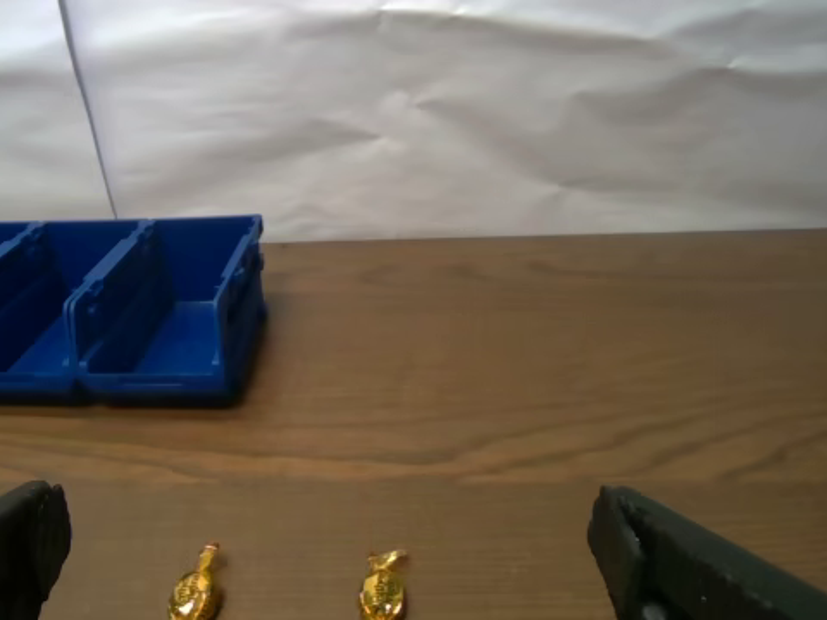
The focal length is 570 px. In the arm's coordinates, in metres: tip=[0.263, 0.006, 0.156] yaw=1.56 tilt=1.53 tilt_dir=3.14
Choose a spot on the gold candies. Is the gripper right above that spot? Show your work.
Gold candies: pixel (195, 588)
Spot straight below the gripper: below the picture
Gap right in the picture ≈ -0.075 m
Gap up in the picture ≈ 0.085 m
Picture right, in the arm's axes = (cos(yaw), sin(yaw)) = (cos(1.56), sin(1.56)) = (0.011, 1.000)
Picture up, in the arm's axes = (-sin(yaw), cos(yaw)) = (-1.000, 0.011)
Move = gap right * picture right + gap up * picture up = -0.075 * (0.011, 1.000) + 0.085 * (-1.000, 0.011) = (-0.086, -0.074) m
Target = tip + move = (0.263, 0.006) + (-0.086, -0.074) = (0.177, -0.068) m
Distance to move = sqrt((-0.086)^2 + (-0.074)^2) = 0.113 m
Lined up (within 0.02 m)? 0.113 >= 0.02, so no
